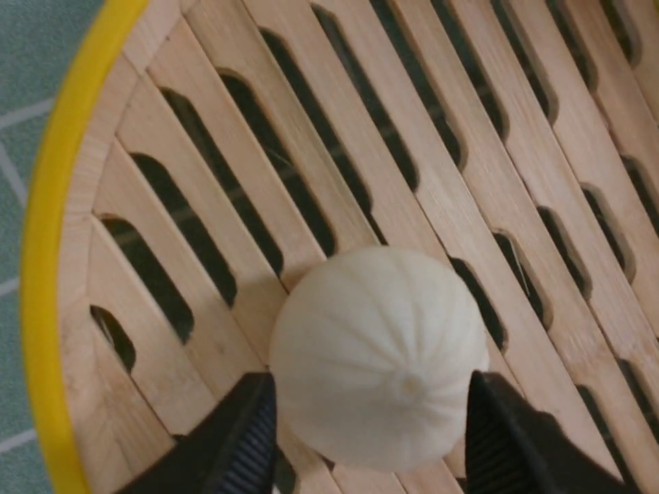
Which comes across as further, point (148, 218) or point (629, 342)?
point (629, 342)

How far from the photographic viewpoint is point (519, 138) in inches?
6.46

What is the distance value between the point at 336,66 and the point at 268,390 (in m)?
0.083

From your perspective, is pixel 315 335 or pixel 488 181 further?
pixel 488 181

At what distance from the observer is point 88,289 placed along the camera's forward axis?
0.142 meters

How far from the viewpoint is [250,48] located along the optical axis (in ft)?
0.481

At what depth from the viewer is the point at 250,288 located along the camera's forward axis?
15.1 centimetres

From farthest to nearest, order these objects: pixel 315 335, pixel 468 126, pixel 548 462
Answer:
pixel 468 126
pixel 315 335
pixel 548 462

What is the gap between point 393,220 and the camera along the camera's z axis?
0.159 meters

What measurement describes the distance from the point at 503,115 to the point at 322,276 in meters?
0.066

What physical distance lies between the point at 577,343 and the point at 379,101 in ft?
0.286

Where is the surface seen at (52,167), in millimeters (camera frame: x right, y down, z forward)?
(-57, -16, 131)

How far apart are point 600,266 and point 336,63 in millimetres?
92

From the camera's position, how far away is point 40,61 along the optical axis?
16.8cm

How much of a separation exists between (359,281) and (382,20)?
0.069m

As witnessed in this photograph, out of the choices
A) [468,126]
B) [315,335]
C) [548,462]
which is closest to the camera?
[548,462]

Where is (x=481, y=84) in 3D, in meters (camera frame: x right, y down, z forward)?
(0.040, -0.043, 0.164)

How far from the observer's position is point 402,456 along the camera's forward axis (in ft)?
0.456

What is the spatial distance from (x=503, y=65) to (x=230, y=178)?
76 mm

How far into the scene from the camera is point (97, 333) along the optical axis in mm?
144

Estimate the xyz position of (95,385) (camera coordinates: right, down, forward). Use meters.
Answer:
(-0.053, 0.032, 0.144)

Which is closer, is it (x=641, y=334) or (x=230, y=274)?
(x=230, y=274)

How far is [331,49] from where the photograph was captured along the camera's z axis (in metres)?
0.151
